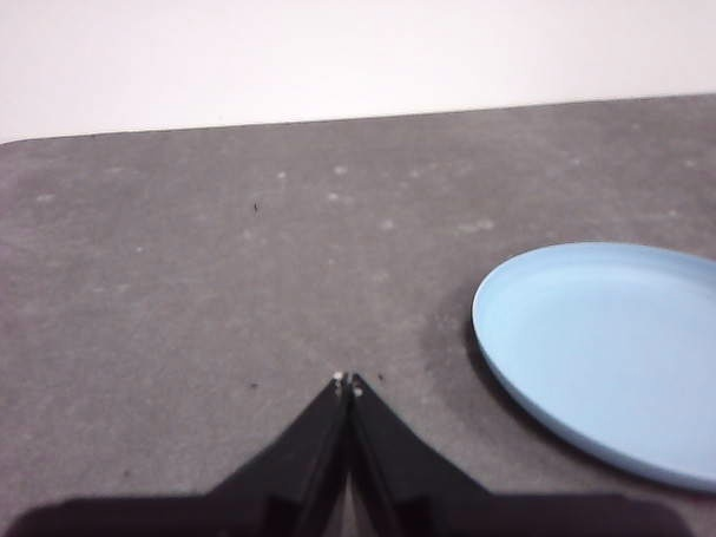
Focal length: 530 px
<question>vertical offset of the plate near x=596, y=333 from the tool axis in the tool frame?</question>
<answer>Down by 0.072 m.</answer>
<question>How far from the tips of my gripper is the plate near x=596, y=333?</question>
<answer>Roughly 0.250 m.</answer>
